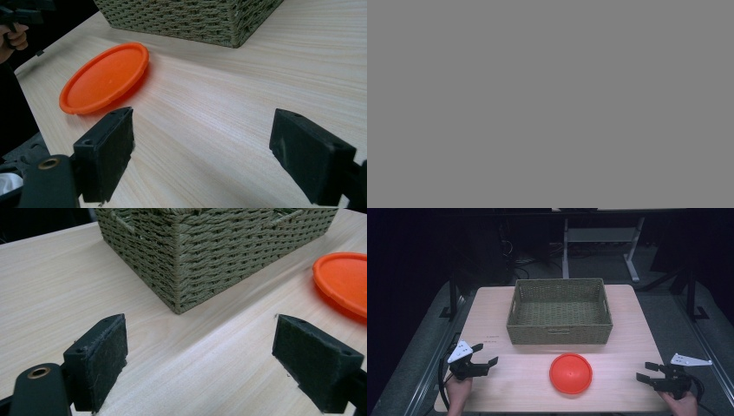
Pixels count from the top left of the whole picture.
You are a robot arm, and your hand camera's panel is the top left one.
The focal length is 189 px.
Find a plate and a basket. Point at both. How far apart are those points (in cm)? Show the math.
Plate: pixel (106, 75), depth ≈ 29.7 cm
Basket: pixel (190, 19), depth ≈ 25.7 cm
Offset across the image ≈ 14.9 cm
Depth offset = 29.7 - 25.7 = 4.0 cm
Straight-line distance = √(offset across the image² + depth offset²) = √(14.9² + 4.0²) = 15.4 cm
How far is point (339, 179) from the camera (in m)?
0.063
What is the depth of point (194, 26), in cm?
26.0
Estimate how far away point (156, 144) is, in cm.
18.5
